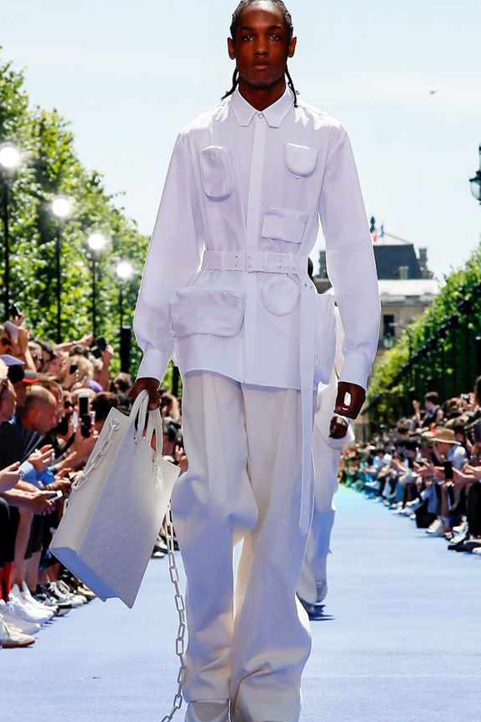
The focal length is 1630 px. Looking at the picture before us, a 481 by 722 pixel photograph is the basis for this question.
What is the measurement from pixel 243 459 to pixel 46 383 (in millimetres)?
6494

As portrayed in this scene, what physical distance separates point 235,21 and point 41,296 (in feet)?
154

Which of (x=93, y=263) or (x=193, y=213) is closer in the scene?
(x=193, y=213)

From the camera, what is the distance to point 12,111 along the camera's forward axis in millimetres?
47946

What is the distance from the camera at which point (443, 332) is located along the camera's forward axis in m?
59.0

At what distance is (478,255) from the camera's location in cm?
6963

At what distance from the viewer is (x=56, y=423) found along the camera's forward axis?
11.5m

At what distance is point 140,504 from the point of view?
5.67 metres

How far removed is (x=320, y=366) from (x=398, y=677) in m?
1.98

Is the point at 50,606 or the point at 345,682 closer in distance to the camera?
the point at 345,682

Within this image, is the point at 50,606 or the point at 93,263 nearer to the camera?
the point at 50,606

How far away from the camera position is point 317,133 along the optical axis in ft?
19.6

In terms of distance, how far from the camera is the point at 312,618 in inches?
418

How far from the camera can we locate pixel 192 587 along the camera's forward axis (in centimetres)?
574

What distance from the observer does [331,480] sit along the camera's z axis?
11.2m

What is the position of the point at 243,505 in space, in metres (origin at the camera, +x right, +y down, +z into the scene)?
(0.01, 0.50, 5.66)

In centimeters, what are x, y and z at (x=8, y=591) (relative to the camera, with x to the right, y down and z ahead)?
(-143, 143, 1008)

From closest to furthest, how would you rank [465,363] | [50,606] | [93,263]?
1. [50,606]
2. [93,263]
3. [465,363]

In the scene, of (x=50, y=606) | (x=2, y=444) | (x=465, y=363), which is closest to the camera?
(x=2, y=444)

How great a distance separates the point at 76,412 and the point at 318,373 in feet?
28.1

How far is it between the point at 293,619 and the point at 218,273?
1.26 m

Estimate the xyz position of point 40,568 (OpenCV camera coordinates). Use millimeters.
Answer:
(-1438, 1489, 11710)

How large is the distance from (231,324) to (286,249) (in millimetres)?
385
